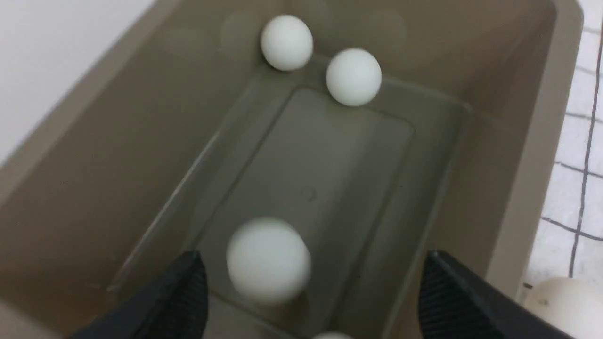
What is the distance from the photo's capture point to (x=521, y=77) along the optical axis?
0.241 metres

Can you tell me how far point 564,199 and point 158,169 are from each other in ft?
0.855

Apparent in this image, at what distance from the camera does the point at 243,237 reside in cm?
22.4

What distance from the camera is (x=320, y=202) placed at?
0.271m

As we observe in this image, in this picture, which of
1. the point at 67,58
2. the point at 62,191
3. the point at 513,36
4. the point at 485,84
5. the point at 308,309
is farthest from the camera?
the point at 67,58

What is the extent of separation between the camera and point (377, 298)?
0.788ft

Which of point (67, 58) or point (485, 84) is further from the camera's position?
point (67, 58)

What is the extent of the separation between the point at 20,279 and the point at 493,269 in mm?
211

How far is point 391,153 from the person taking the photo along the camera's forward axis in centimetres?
28.9

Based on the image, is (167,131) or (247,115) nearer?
(167,131)

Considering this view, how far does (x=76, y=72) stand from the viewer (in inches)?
13.79

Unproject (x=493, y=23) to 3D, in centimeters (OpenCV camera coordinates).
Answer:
(11.8, -9.4, 26.6)

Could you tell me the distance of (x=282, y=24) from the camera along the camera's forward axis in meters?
0.303

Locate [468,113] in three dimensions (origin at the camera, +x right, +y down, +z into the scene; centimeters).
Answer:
(11.8, -4.4, 30.7)

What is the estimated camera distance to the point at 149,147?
0.260 m

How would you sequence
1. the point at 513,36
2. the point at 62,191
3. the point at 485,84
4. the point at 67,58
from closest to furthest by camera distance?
the point at 62,191
the point at 513,36
the point at 485,84
the point at 67,58

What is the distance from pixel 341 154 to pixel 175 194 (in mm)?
113

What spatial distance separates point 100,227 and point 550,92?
247 millimetres

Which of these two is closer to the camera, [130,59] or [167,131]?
[130,59]

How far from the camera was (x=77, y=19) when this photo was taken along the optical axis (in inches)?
14.90

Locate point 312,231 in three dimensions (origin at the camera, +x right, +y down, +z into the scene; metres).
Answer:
(0.005, 0.035, 0.261)

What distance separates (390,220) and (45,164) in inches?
7.40
